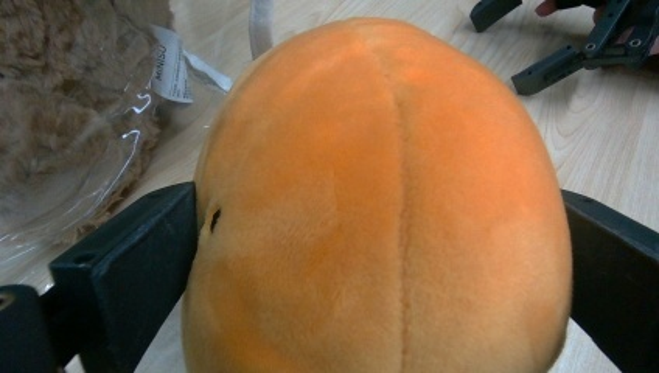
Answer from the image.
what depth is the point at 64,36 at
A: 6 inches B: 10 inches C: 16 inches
A
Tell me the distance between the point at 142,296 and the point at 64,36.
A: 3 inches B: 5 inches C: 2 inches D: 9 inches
B
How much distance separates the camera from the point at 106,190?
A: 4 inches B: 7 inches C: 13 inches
B
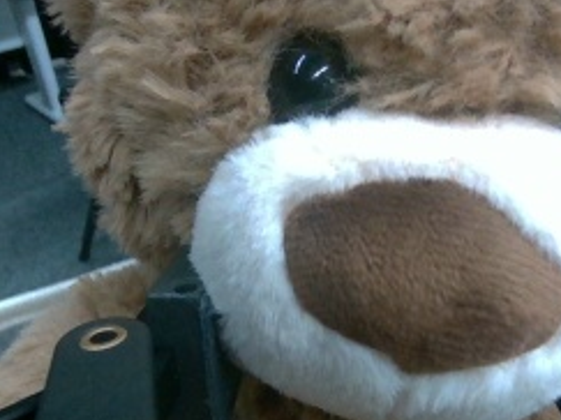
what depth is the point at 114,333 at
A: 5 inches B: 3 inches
B
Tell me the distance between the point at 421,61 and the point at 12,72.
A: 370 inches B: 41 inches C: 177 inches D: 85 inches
D
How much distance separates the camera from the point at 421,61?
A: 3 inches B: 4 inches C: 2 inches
A
